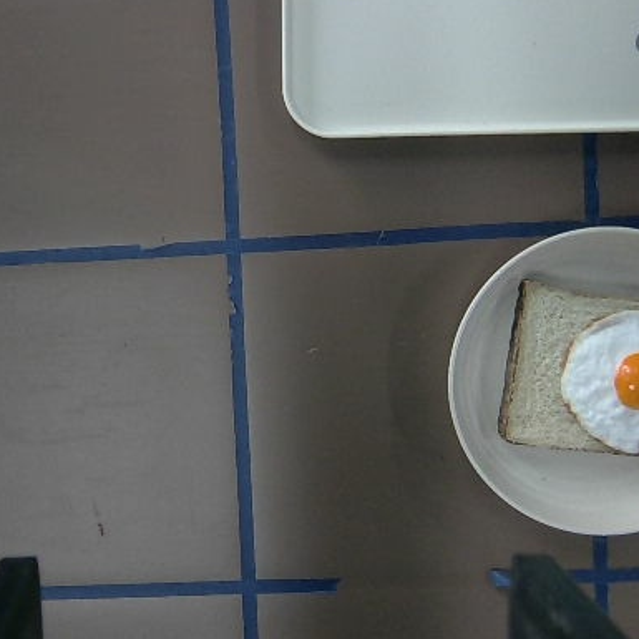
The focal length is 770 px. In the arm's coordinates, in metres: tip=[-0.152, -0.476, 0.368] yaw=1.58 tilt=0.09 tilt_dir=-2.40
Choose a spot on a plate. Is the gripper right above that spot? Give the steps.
Plate: at (578, 492)
Spot straight below the gripper: (259, 361)
Offset right in the image ≈ 0.212 m
Offset up in the image ≈ -0.088 m
Image right, in the arm's axes = (cos(yaw), sin(yaw)) = (cos(1.58), sin(1.58)) = (-0.009, 1.000)
Image up, in the arm's axes = (-sin(yaw), cos(yaw)) = (-1.000, -0.009)
Move = offset right · image right + offset up · image up = 0.212 · (-0.009, 1.000) + (-0.088) · (-1.000, -0.009) = (0.086, 0.213) m
New position = tip + move = (-0.152, -0.476) + (0.086, 0.213) = (-0.066, -0.263) m
Distance to move = √(0.086² + 0.213²) = 0.230 m
Lined up (within 0.02 m)? 0.230 ≥ 0.02, so no
